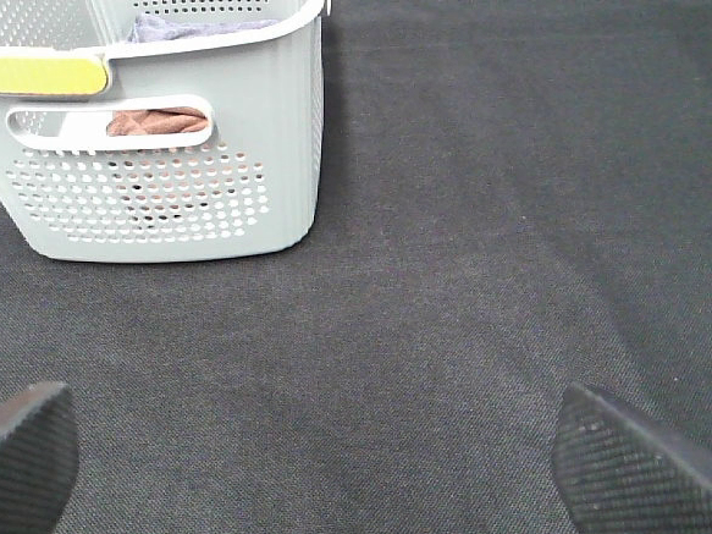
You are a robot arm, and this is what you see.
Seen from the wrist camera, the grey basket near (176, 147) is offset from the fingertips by 8.2cm to the left.
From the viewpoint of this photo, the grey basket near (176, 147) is 36.3cm away.
